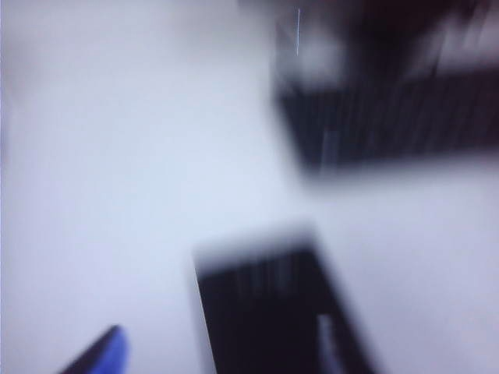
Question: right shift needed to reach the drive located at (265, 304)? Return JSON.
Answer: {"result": true}

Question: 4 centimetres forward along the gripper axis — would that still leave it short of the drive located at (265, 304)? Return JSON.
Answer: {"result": true}

